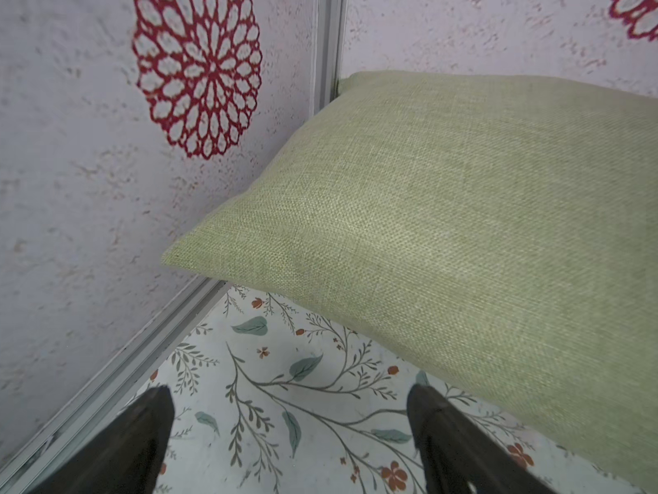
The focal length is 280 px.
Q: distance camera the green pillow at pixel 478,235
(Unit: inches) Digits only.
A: 6.4
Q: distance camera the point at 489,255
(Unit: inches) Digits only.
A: 6.2
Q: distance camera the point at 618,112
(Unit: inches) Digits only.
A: 8.3
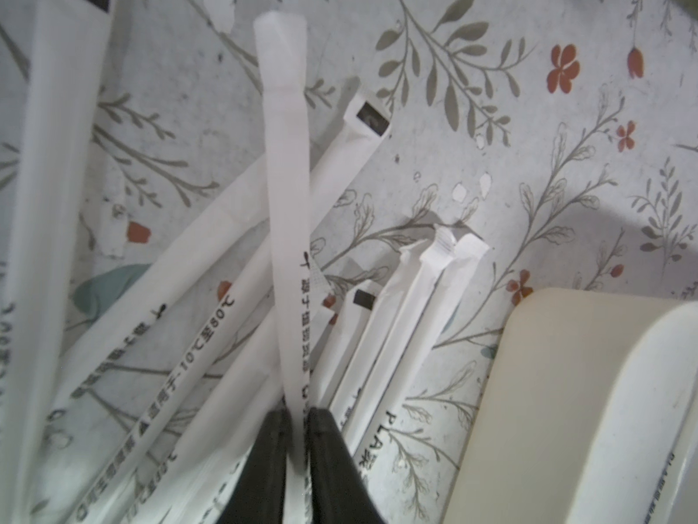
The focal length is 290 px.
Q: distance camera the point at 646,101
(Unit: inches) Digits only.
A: 5.8
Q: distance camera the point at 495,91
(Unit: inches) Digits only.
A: 4.4
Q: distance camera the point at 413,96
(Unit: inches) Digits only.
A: 3.9
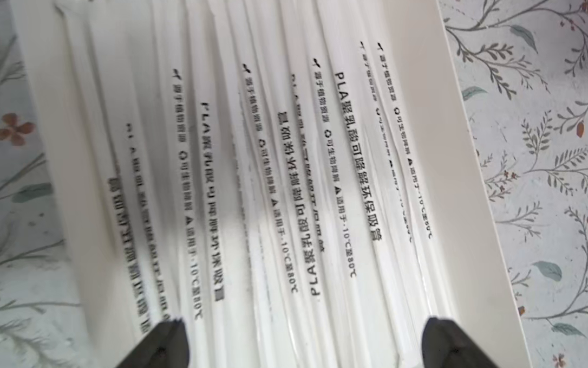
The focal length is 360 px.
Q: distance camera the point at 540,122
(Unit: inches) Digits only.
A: 9.6
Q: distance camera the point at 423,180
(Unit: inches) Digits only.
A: 8.3
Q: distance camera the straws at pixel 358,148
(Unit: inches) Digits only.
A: 7.8
